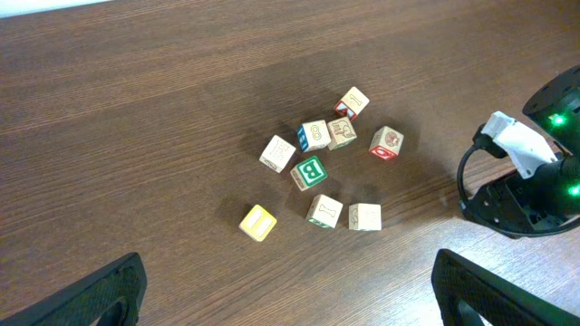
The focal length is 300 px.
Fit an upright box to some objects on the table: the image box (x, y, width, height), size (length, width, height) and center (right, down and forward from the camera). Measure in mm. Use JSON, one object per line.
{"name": "wooden alphabet block", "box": [306, 195, 37, 33], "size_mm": [33, 33, 31], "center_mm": [38, 60, 356]}
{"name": "wooden alphabet block", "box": [259, 135, 36, 38], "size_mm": [35, 31, 31], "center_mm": [-17, -8, 361]}
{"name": "wooden alphabet block", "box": [291, 156, 36, 35], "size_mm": [34, 31, 31], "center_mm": [21, 15, 364]}
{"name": "wooden alphabet block", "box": [349, 204, 33, 27], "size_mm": [32, 30, 30], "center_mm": [90, 68, 366]}
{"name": "wooden alphabet block", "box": [297, 120, 34, 32], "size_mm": [35, 33, 31], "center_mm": [28, -31, 378]}
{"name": "wooden alphabet block", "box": [327, 117, 30, 33], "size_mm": [35, 32, 31], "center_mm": [63, -35, 387]}
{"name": "wooden alphabet block", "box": [369, 127, 35, 33], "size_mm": [36, 33, 31], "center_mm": [128, -25, 400]}
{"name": "wooden alphabet block", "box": [334, 87, 36, 33], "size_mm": [36, 30, 32], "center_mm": [81, -77, 403]}

